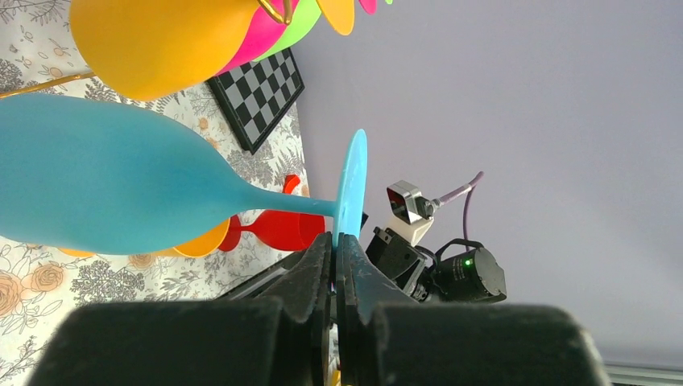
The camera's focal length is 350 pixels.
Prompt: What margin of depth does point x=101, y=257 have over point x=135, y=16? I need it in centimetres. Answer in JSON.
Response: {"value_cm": 18.3}

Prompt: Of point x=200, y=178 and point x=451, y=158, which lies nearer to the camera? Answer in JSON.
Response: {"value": "point x=200, y=178"}

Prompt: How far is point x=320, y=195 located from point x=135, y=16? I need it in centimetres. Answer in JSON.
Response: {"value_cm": 71.0}

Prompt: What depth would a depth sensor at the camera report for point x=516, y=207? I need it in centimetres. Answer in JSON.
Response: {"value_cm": 75.1}

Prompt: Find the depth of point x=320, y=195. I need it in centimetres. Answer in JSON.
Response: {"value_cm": 90.8}

